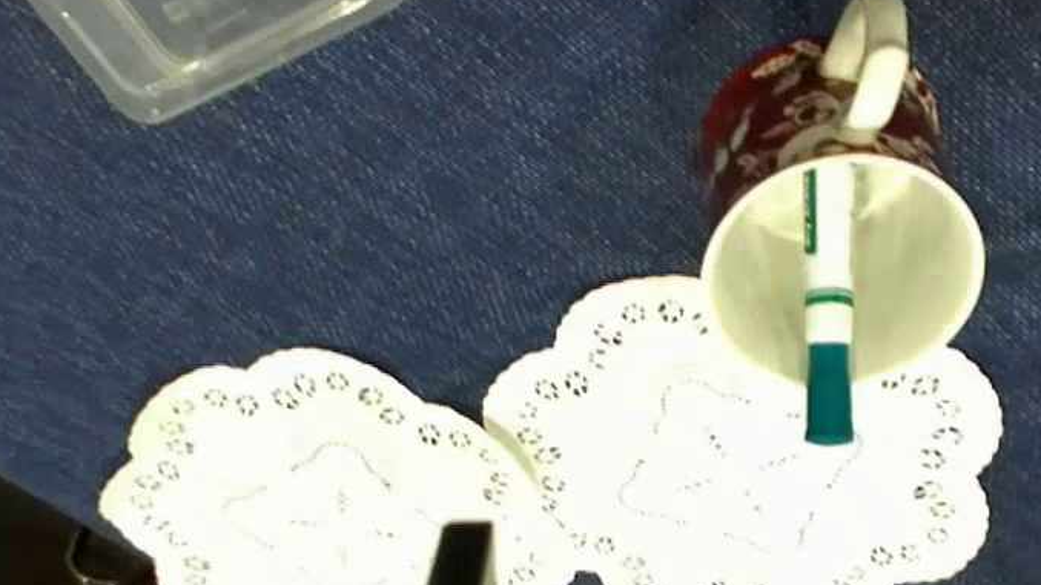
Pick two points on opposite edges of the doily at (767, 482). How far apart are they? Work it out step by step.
Actual size ~ 25.9 cm
Edges: (486, 404), (981, 542)
Size in pixels = sqrt((981 - 486)**2 + (542 - 404)**2) = 514 px
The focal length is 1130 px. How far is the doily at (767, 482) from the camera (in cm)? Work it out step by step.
Distance from the camera = focal length * actual size / size in pixels = 1130 * 25.9 / 514 = 56.9 cm
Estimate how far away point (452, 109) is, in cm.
43.5
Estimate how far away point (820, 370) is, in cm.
39.3
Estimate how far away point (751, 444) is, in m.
0.534
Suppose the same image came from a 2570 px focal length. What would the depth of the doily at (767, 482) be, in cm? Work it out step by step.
Distance from the camera = focal length * actual size / size in pixels = 2570 * 25.9 / 514 = 129.5 cm
